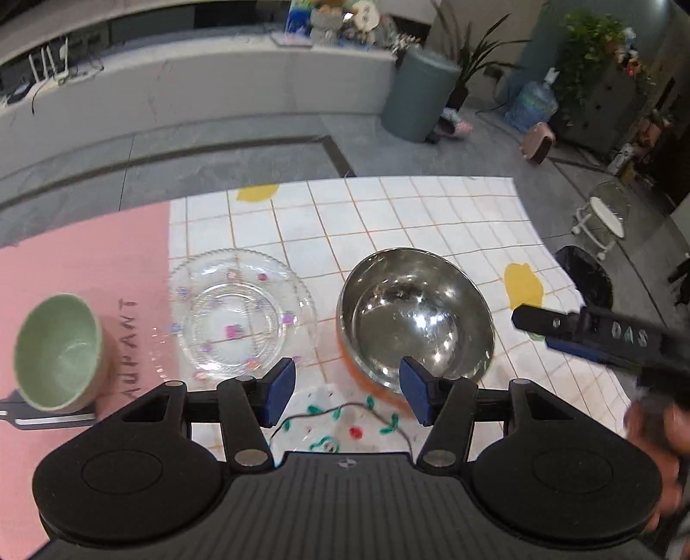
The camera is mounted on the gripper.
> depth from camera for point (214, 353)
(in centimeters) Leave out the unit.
25.4
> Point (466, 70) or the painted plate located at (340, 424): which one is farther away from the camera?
point (466, 70)
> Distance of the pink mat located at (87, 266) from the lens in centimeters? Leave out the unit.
26.2
